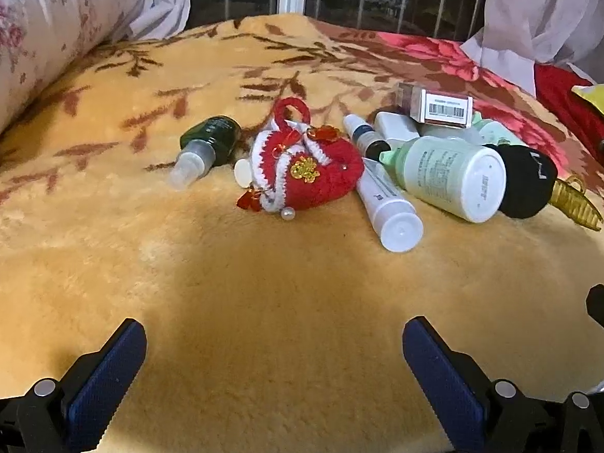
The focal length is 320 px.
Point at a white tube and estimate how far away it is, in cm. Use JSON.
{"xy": [392, 217], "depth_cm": 14.2}
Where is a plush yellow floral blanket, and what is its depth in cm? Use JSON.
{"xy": [274, 369], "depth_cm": 11.5}
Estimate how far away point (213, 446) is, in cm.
10.6
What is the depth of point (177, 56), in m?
0.416
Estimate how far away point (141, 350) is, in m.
0.100
